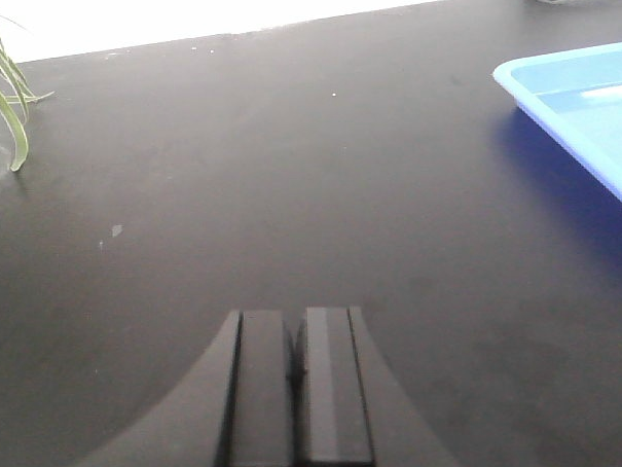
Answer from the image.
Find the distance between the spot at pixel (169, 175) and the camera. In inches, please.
17.1 in
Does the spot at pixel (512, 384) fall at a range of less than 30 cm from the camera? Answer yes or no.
Yes
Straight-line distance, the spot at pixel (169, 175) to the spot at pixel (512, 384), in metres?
0.313 m
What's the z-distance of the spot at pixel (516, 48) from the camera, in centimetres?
55.8 cm
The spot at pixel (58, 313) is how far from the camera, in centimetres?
31.3 cm
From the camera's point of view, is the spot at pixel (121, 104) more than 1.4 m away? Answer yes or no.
No
